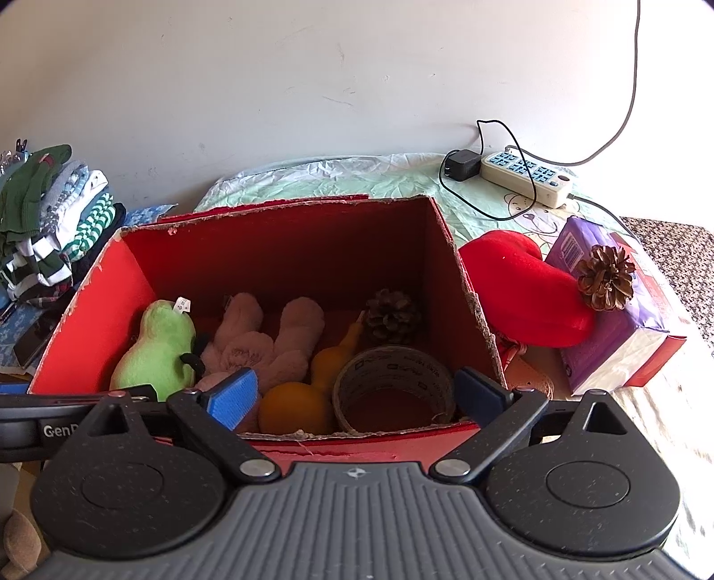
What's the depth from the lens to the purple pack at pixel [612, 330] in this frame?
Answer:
19.9cm
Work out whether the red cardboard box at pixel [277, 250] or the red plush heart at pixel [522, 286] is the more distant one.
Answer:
The red cardboard box
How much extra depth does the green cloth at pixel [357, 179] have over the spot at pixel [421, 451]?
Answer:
42.3cm
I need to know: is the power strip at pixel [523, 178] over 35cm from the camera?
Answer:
Yep
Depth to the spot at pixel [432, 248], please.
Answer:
25.2cm
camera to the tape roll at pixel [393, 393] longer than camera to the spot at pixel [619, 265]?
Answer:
Yep
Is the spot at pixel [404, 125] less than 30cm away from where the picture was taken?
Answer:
Nope
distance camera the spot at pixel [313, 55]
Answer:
46.3cm
